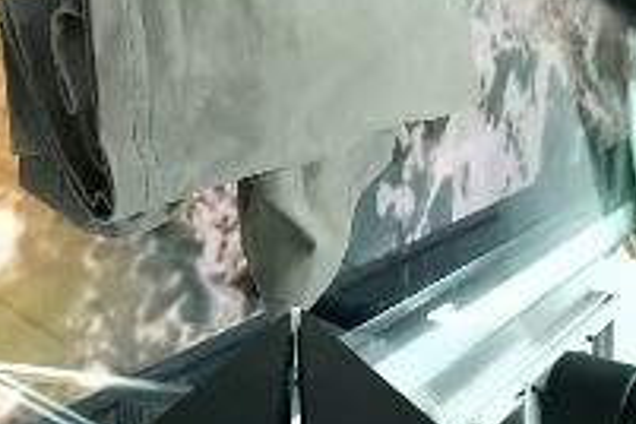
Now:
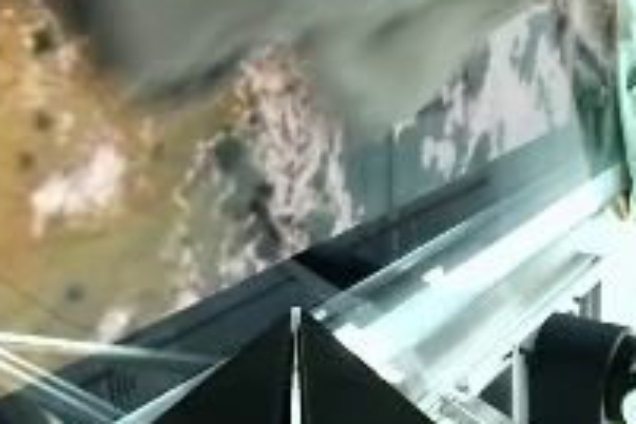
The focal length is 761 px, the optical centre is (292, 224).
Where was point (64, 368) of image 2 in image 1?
[78, 401]
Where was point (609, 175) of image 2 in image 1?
[621, 214]
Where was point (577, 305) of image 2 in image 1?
[590, 344]
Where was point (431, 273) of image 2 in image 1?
[443, 310]
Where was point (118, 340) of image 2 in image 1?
[131, 373]
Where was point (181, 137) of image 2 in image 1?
hidden
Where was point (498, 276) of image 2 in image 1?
[510, 314]
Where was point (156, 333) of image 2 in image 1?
[168, 367]
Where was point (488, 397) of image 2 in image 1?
out of view
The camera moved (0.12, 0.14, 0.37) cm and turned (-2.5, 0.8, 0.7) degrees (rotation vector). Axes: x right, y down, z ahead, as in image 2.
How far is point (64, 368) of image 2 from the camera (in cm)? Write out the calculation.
Match in image 1: (78, 401)
Lens distortion: small
With the camera's turn undone = (78, 401) rotated by (2.5, -0.8, -0.7) degrees = (70, 370)
Parallax in x = 70 - 64 = 6 px, too small to triangulate
Estimated depth ~ 36.7 cm
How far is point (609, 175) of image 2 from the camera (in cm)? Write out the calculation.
Match in image 1: (621, 214)
Lens distortion: small
With the camera's turn undone = (621, 214) rotated by (2.5, -0.8, -0.7) degrees = (609, 177)
Parallax in y = 177 - 175 = 2 px, too small to triangulate
Estimated depth ~ 87.0 cm
